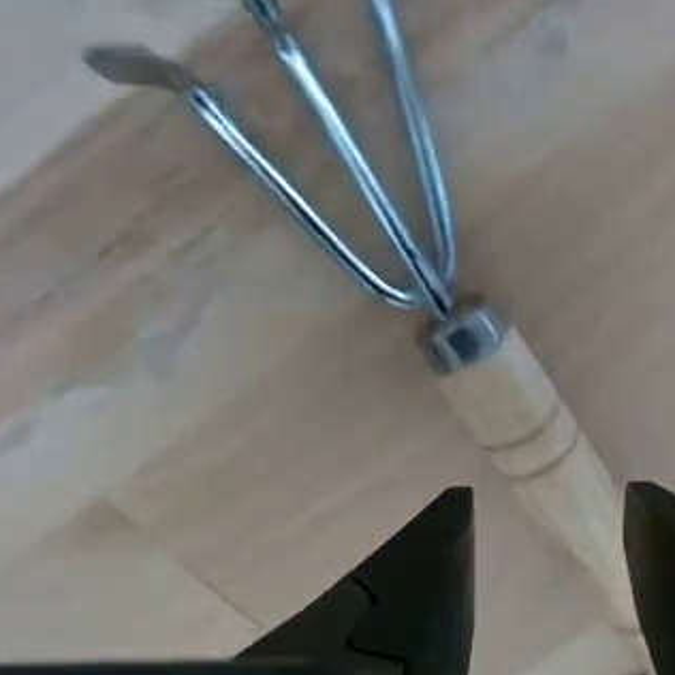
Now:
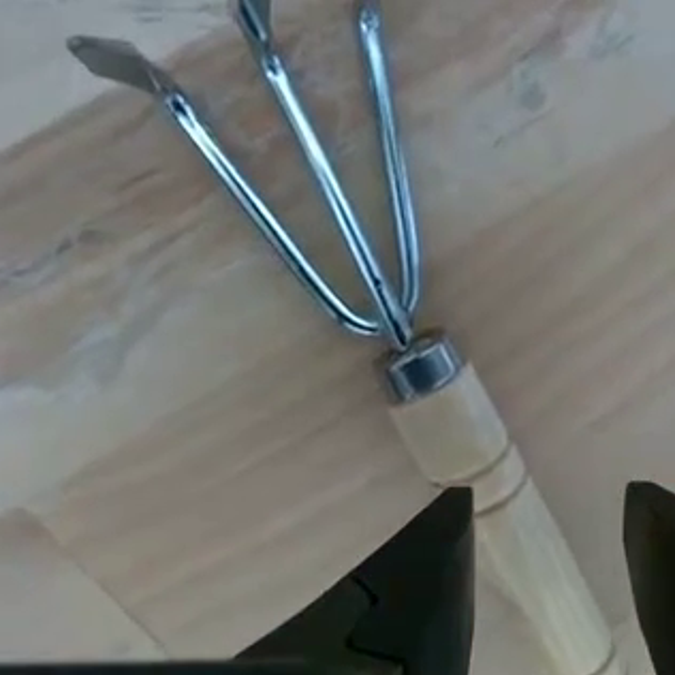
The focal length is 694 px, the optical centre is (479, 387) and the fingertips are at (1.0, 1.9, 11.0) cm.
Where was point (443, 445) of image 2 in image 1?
[491, 411]
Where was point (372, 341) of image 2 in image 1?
[414, 314]
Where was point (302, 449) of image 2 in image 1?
[357, 422]
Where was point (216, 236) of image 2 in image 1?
[250, 223]
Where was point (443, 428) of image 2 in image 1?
[491, 394]
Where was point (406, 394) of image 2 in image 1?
[453, 364]
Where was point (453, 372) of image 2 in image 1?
[497, 339]
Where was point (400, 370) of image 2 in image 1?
[444, 340]
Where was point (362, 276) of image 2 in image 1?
[395, 248]
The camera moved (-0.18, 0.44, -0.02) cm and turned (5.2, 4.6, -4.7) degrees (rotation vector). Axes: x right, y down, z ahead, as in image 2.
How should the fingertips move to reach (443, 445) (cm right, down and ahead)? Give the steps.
Same point in image 1: (491, 411)
Lens distortion: small
Corrected for the turn = (491, 411) rotated by (-5.2, -4.6, 4.7) degrees = (430, 473)
Parallax in y = 473 - 445 = 28 px
Pixels from centre = 473 - 387 = 86 px
Depth = (focal length × move down - pixels from centre × move ahead) / parallax = (694 × 0.44 - 86 × (-0.02)) / 28 = (305.36 - (-1.72)) / 28 = 307.08 / 28 = 11.0 cm
Right of the camera = (x - centre x) × depth / focal length = (443 - 479) × 11.0 / 694 = -0.6 cm
Down from the camera = (y - centre y) × depth / focal length = (445 - 387) × 11.0 / 694 = 0.9 cm
From the fingertips = (right, down, depth) - fingertips = (-0.6, 0.9, 11.0) - (1.0, 1.9, 11.0) = (-1.6, -1.0, 0.0) cm
If I closed now, would that point be between the fingertips? yes
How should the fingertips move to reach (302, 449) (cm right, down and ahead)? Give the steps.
Same point in image 1: (357, 422)
Lens distortion: small
Corrected for the turn = (357, 422) rotated by (-5.2, -4.6, 4.7) degrees = (292, 474)
Parallax in y = 474 - 449 = 25 px
Pixels from centre = 474 - 387 = 87 px
Depth = (focal length × move down - pixels from centre × move ahead) / parallax = (694 × 0.44 - 87 × (-0.02)) / 25 = (305.36 - (-1.74)) / 25 = 307.1 / 25 = 12.3 cm
Right of the camera = (x - centre x) × depth / focal length = (302 - 479) × 12.3 / 694 = -3.1 cm
Down from the camera = (y - centre y) × depth / focal length = (449 - 387) × 12.3 / 694 = 1.1 cm
From the fingertips = (right, down, depth) - fingertips = (-3.1, 1.1, 12.3) - (1.0, 1.9, 11.0) = (-4.1, -0.8, 1.3) cm
If I closed now, would that point be between the fingertips? no
